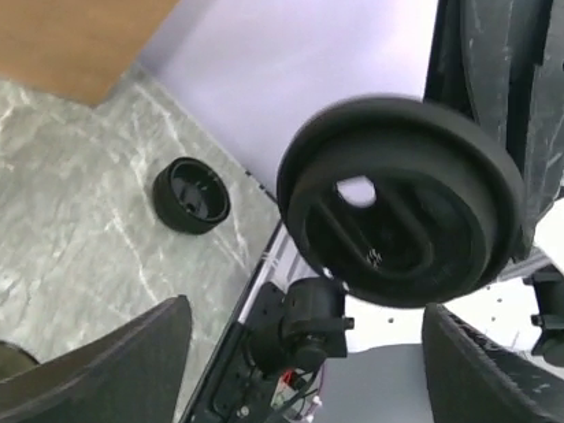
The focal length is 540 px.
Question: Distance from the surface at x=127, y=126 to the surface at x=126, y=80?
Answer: about 7.5 cm

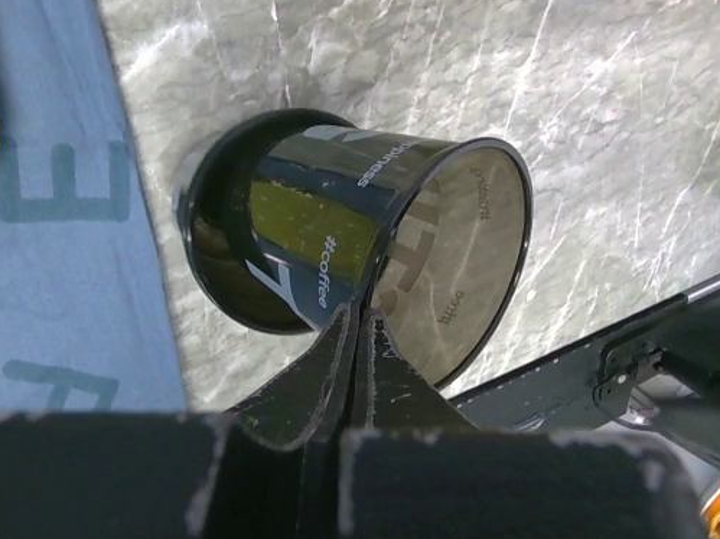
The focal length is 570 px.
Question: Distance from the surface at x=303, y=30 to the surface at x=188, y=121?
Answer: about 7.5 cm

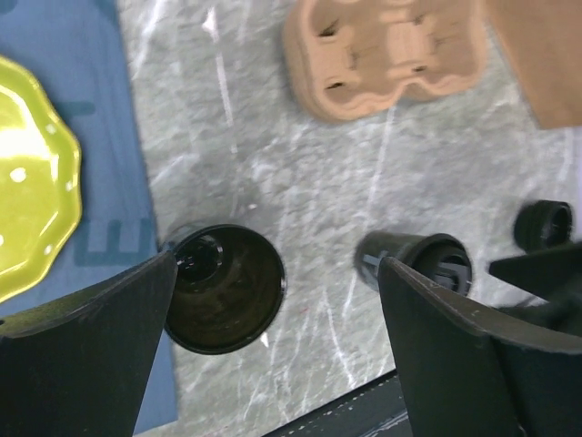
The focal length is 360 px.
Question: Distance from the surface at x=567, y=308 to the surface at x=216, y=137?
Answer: about 27.9 cm

